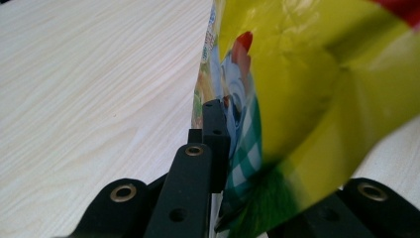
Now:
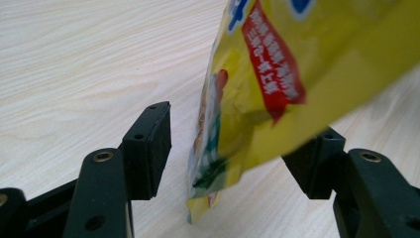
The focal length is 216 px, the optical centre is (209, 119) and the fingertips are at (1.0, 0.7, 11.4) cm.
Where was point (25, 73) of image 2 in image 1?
[7, 154]
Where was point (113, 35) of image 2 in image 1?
[87, 80]
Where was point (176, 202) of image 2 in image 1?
out of view
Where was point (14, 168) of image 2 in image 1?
out of view
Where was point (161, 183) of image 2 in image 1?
out of view
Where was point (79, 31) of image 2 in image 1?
[54, 86]
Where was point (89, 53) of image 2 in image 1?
[65, 110]
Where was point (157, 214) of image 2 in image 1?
out of view
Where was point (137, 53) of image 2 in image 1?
[112, 95]
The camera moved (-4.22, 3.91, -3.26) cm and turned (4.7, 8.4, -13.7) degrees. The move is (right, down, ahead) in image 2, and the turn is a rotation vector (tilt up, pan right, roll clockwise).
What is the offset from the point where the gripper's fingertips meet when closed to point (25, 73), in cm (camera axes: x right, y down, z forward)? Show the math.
Same point in image 1: (7, 154)
Lens distortion: small
Without the rotation = (7, 154) rotated by (-4.7, -8.4, 13.7) degrees = (-70, 118)
Shift in x = -70 - 25 = -95 px
Pixels from centre = -70 - 209 = -279 px
Depth = (focal length * move right - pixels from centre * move ahead) / shift = (216 * (-4.22) - (-279) * (-3.26)) / (-95) = (-911.52 - 909.54) / (-95) = -1821.06 / (-95) = 19.2 cm
Right of the camera ~ -16.6 cm
Down from the camera ~ -4.1 cm
From the fingertips = (right, down, depth) - fingertips = (-16.6, -4.1, 19.2) - (1.0, 0.7, 11.4) = (-17.6, -4.8, 7.8) cm
If I closed now, would that point be between the fingertips? no
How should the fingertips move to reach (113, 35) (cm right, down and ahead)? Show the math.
Same point in image 1: (87, 80)
Lens distortion: small
Without the rotation = (87, 80) rotated by (-4.7, -8.4, 13.7) degrees = (56, 61)
Shift in x = 56 - 113 = -57 px
Pixels from centre = 56 - 209 = -153 px
Depth = (focal length * move right - pixels from centre * move ahead) / shift = (216 * (-4.22) - (-153) * (-3.26)) / (-57) = (-911.52 - 498.78) / (-57) = -1410.3 / (-57) = 24.7 cm
Right of the camera ~ -11.1 cm
Down from the camera ~ -9.7 cm
From the fingertips = (right, down, depth) - fingertips = (-11.1, -9.7, 24.7) - (1.0, 0.7, 11.4) = (-12.1, -10.4, 13.3) cm
If I closed now, would that point be between the fingertips? no
